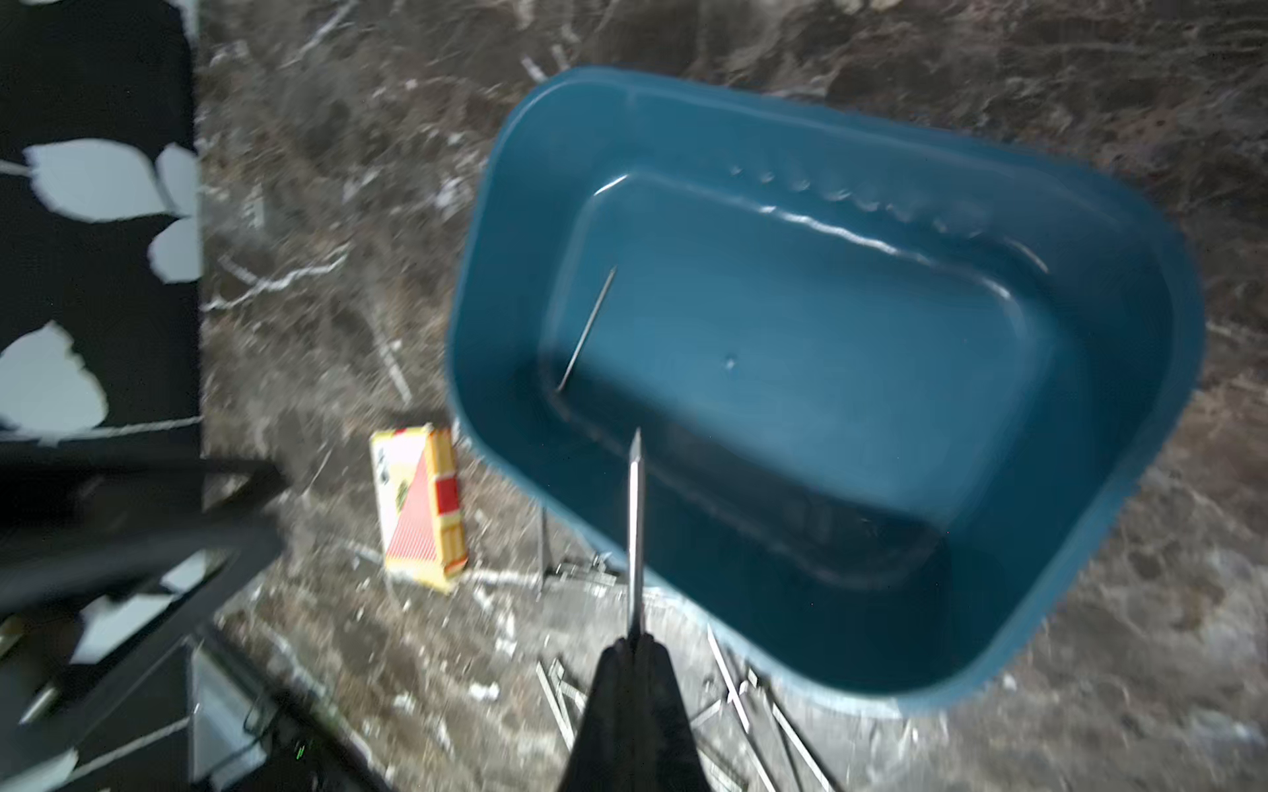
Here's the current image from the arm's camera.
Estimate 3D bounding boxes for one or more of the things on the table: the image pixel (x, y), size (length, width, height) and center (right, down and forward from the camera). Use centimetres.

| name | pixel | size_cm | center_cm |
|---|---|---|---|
| blue plastic bin | [890, 388] | [24.5, 17.9, 6.7] | [3.2, -1.4, 19.4] |

